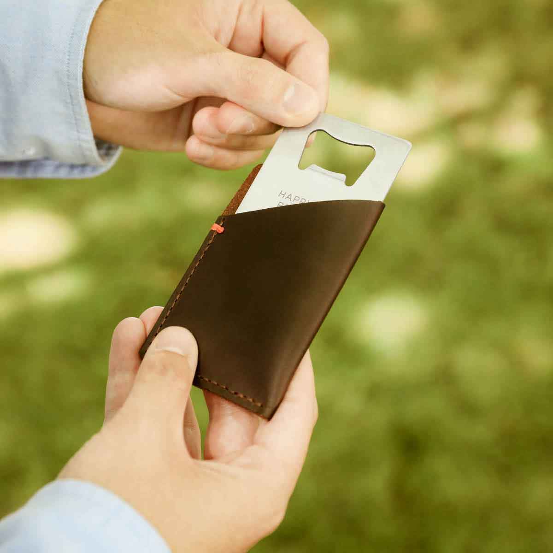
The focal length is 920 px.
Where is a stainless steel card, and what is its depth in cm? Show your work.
Location: (320, 179)
Endpoints: (249, 188), (410, 148)
Span in the image = √((410 - 249)² + (188 - 148)²) = 166 px
True span ≈ 7.3 cm
Depth = focal length · true span / span in the image = 920 · 7.3 / 166 = 40.5 cm
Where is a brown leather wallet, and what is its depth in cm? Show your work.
Location: (264, 291)
Endpoints: (198, 386), (332, 201)
Span in the image = √((332 - 198)² + (386 - 201)²) = 228 px
True span ≈ 9.7 cm
Depth = focal length · true span / span in the image = 920 · 9.7 / 228 = 39.1 cm
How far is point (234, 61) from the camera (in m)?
0.42
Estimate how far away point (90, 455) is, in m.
0.33
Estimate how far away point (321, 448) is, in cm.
55.4
